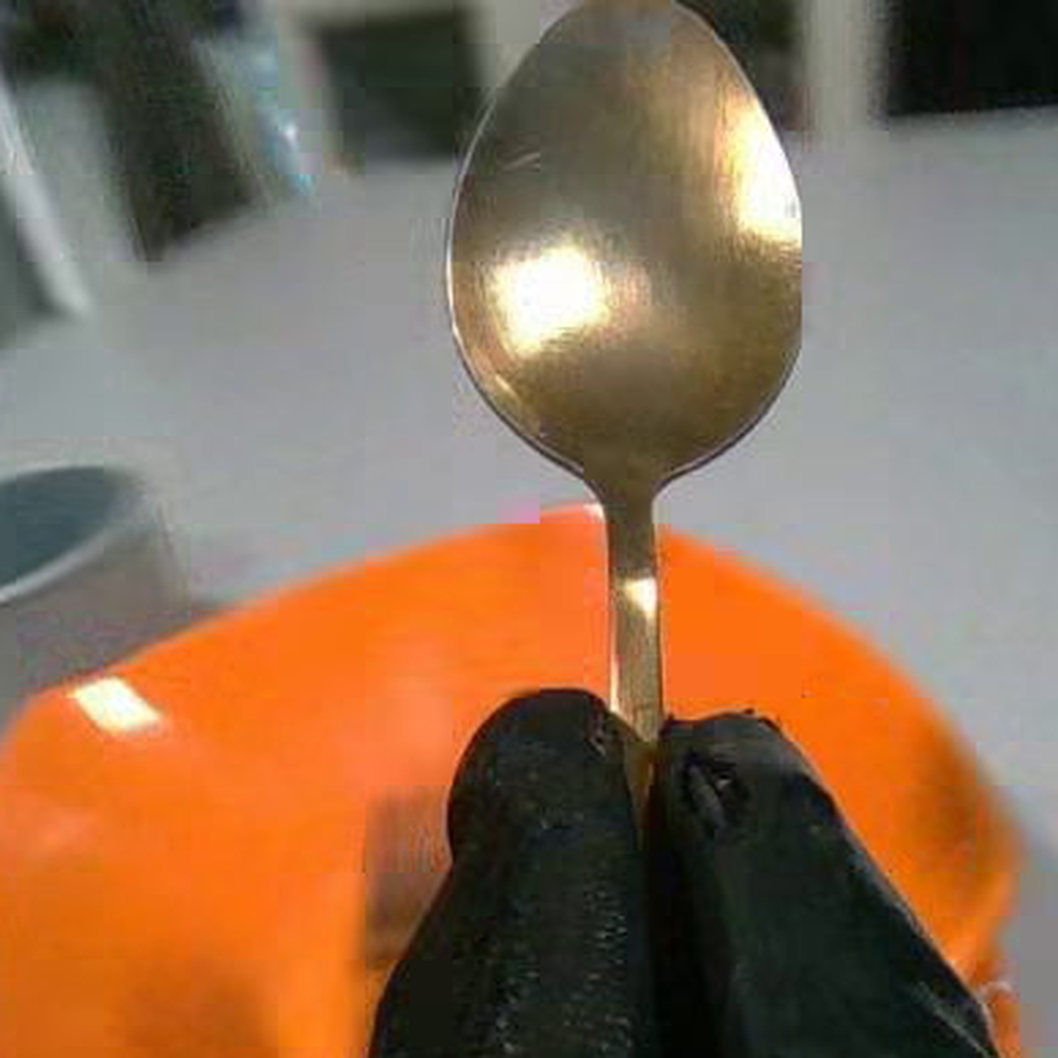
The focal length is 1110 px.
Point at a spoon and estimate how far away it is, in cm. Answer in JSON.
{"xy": [623, 260], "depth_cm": 11.7}
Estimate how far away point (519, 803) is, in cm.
7.7
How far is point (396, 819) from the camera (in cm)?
24.9
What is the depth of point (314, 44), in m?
1.178
